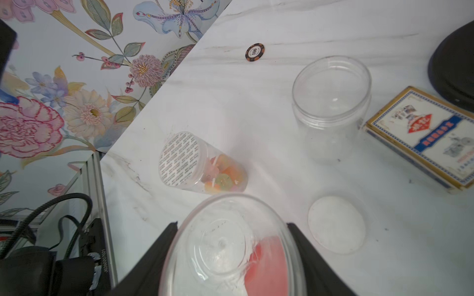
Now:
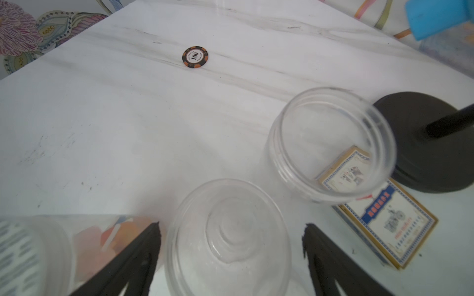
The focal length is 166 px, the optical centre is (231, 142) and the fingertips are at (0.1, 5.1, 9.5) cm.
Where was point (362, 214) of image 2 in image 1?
[415, 144]
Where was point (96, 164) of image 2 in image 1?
[201, 136]
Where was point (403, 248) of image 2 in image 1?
[468, 170]
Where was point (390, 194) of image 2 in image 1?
[455, 123]
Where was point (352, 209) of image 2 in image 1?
[404, 141]
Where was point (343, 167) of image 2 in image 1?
[395, 107]
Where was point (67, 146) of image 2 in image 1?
[185, 128]
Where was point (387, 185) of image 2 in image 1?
[451, 115]
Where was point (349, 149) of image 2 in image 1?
[403, 90]
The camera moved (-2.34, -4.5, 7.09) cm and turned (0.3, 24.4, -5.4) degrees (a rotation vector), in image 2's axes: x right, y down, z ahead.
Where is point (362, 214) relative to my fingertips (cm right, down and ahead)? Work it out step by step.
In image 1: (415, 144)
Lens distortion: small, but non-square pixels can throw off triangulation
Depth by eye ≈ 15.1 cm
Right of the camera ≈ 11.9 cm
Down from the camera ≈ 6.2 cm
Offset = (right, down, depth) - fingertips = (11.9, 6.2, 15.1) - (0.1, 5.1, 9.5) = (11.8, 1.1, 5.6) cm
Between the fingers? no
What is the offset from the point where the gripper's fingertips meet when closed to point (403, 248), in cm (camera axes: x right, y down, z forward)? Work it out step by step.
In image 1: (468, 170)
Lens distortion: small
With the camera's turn undone = (468, 170) rotated by (-0.3, -24.4, 5.4) degrees = (327, 174)
Parallax in x = 327 - 403 = -76 px
Pixels from centre = 327 - 231 = 96 px
Depth = (focal length × move right - pixels from centre × move ahead) / parallax = (166 × (-2.34) - 96 × 7.09) / (-76) = (-388.44 - 680.64) / (-76) = -1069.08 / (-76) = 14.1 cm
Right of the camera ≈ 14.7 cm
Down from the camera ≈ 8.4 cm
Offset = (right, down, depth) - fingertips = (14.7, 8.4, 14.1) - (0.1, 5.1, 9.5) = (14.6, 3.3, 4.6) cm
Between the fingers? no
